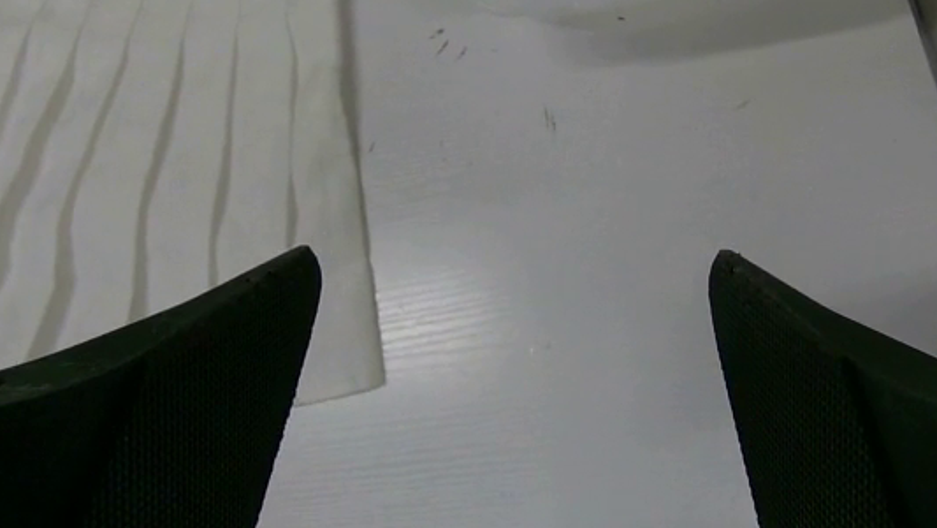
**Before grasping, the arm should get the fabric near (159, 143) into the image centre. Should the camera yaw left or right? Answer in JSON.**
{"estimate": "left"}

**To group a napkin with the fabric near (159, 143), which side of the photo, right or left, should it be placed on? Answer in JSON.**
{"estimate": "left"}

